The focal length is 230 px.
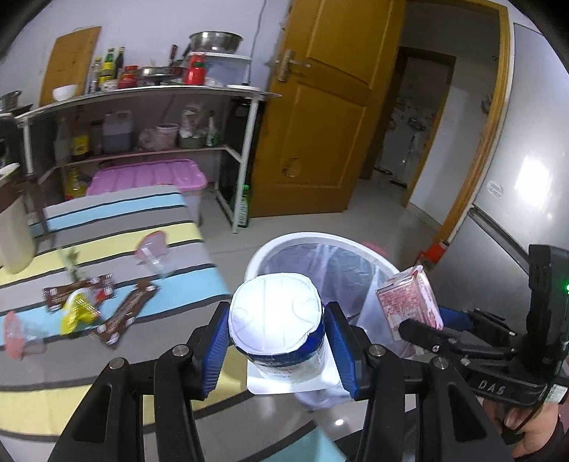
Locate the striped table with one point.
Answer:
(50, 410)

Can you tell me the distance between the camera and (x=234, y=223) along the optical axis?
45.81 inches

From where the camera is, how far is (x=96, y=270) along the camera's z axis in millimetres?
199

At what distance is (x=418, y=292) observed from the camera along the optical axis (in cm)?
15.8

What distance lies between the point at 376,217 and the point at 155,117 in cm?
182.7

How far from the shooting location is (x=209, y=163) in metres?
1.330

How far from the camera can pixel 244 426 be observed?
12.1 centimetres

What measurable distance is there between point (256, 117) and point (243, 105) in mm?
163

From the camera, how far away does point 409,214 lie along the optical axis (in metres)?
2.227

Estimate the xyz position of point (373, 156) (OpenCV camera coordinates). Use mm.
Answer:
(1182, -998, 2731)

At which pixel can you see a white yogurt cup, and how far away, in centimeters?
[277, 318], 9.8 centimeters

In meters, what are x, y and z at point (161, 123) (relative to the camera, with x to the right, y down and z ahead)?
(-0.680, -0.619, 1.027)

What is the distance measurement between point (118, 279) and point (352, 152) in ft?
4.929

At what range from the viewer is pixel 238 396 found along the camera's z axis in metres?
0.142

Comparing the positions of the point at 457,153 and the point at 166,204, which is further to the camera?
the point at 457,153

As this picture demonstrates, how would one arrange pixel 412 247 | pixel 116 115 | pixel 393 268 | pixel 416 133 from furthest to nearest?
pixel 416 133, pixel 412 247, pixel 116 115, pixel 393 268

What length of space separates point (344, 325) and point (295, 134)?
120.9cm

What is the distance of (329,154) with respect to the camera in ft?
4.428

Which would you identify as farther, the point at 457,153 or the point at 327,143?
the point at 457,153

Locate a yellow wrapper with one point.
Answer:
(75, 310)
